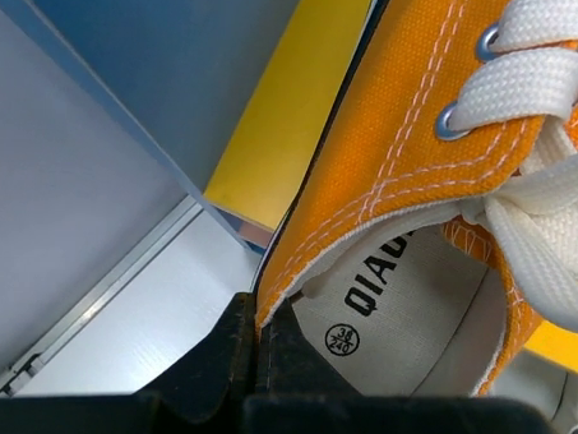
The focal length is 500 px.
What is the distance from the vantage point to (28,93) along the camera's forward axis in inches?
9.91

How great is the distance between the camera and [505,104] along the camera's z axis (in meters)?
0.089

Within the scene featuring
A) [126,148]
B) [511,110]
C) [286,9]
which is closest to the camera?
[511,110]

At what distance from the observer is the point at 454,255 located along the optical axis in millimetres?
130

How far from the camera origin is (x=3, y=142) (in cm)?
26.1

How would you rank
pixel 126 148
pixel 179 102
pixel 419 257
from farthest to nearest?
pixel 126 148 → pixel 179 102 → pixel 419 257

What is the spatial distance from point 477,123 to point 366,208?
2.5 cm

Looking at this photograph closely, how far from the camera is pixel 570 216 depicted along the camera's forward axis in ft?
0.303

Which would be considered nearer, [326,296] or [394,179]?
[394,179]

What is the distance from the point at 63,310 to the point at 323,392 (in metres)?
0.493

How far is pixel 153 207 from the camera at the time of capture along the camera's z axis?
487 mm

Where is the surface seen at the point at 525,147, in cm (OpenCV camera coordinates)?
(4.1, -1.2, 8.7)

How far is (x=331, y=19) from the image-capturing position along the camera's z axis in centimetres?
23.1

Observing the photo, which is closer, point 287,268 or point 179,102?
point 287,268

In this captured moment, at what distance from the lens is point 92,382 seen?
473mm

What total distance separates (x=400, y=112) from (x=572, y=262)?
4.3 cm

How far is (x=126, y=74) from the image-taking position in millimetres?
132

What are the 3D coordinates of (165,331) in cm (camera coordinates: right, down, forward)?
(-12.1, 11.2, 47.9)

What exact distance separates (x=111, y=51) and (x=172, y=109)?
4.0 centimetres

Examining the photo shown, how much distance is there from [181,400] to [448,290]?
8.4 cm

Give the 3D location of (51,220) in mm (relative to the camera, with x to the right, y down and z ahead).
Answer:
(-172, 2, 360)

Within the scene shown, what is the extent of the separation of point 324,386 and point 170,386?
2.5cm

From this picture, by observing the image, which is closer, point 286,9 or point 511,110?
point 511,110
